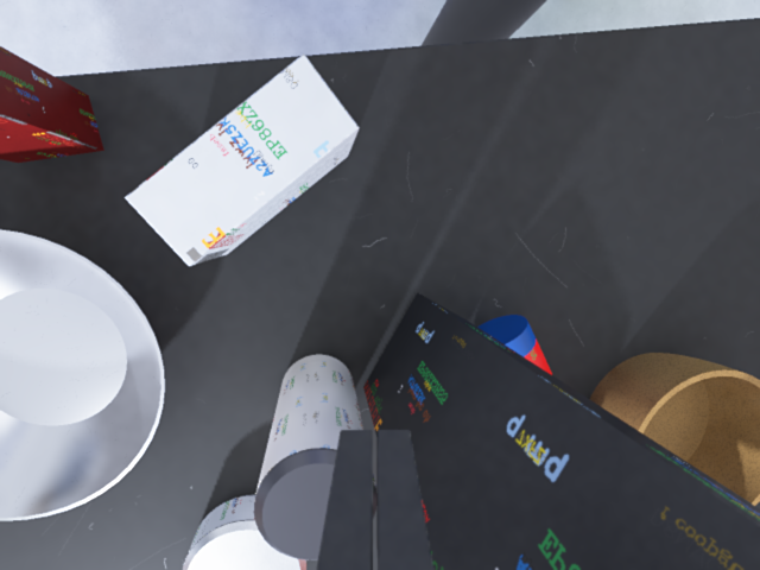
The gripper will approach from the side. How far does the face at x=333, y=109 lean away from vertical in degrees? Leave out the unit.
90

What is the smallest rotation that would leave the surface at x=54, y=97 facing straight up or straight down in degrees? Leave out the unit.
90

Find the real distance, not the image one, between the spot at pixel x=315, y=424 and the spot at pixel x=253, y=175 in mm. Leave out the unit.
124

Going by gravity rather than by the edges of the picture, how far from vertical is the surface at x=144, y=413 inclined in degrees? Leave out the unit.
41

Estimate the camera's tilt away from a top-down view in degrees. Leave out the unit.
12

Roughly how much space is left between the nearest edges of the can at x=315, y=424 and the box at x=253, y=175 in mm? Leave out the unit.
91

